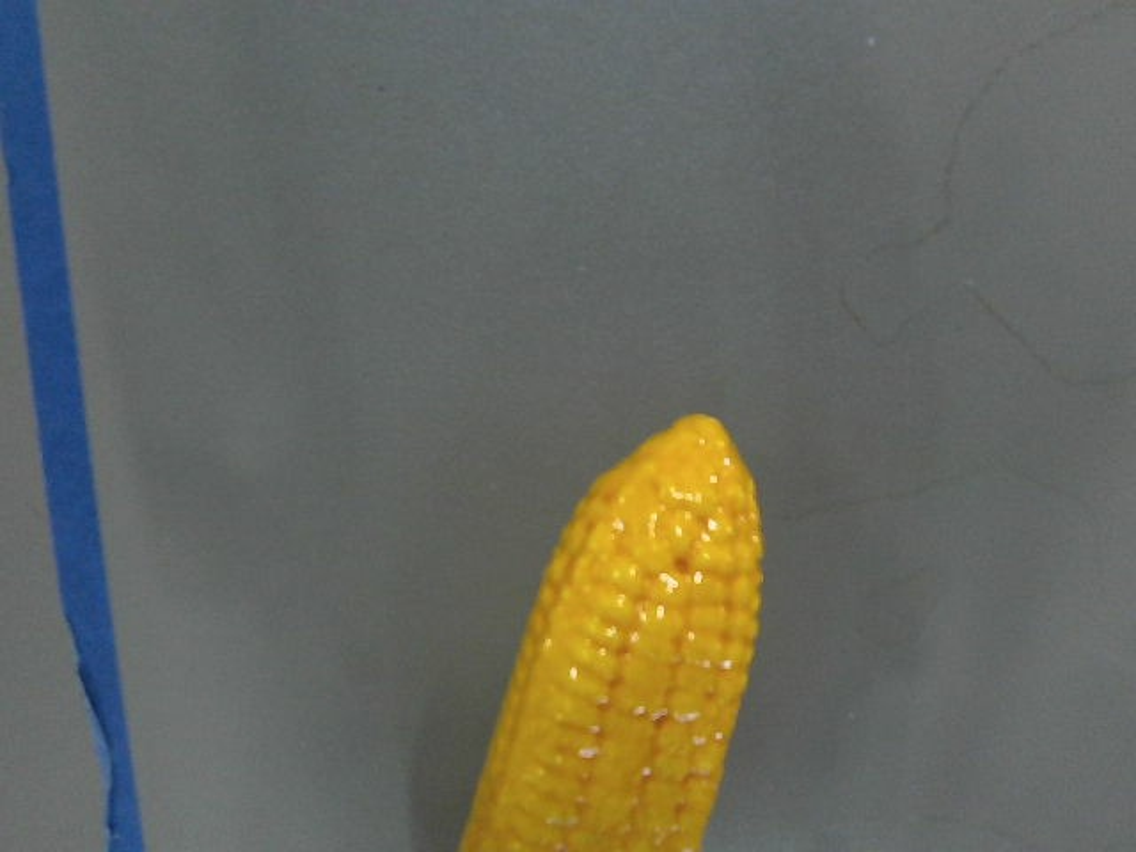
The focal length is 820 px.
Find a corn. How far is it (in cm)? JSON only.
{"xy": [609, 744], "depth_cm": 13.2}
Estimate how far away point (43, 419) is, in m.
0.164
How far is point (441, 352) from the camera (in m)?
0.162
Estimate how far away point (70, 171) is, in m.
0.156
